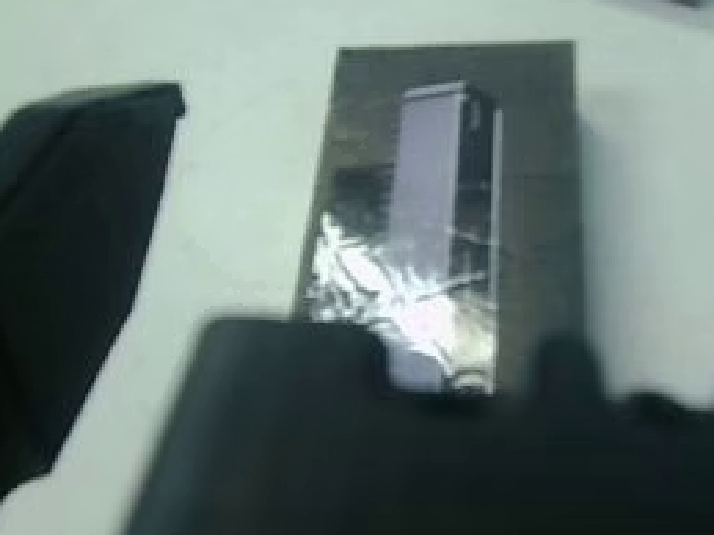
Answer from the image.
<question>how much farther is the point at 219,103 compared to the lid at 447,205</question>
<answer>6.1 cm</answer>
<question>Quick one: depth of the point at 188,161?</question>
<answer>20.9 cm</answer>
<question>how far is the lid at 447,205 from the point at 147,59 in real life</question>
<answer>11.4 cm</answer>
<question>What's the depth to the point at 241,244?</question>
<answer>19.4 cm</answer>
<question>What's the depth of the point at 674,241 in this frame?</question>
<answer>16.8 cm</answer>
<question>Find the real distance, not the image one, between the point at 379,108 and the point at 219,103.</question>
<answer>6.2 cm</answer>
